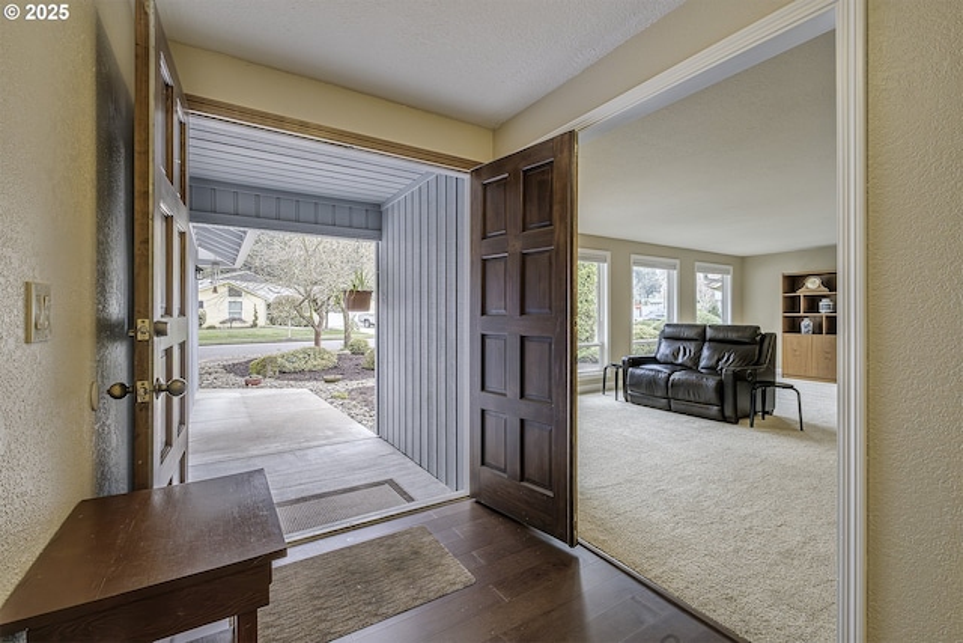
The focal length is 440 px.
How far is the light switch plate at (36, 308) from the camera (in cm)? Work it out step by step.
Opposite edges: (38, 282), (38, 343)
Actual size ~ 12.0 cm
Size in the image = 343 - 282 = 61 px
Distance from the camera = focal length * actual size / size in the image = 440 * 12.0 / 61 = 86.6 cm
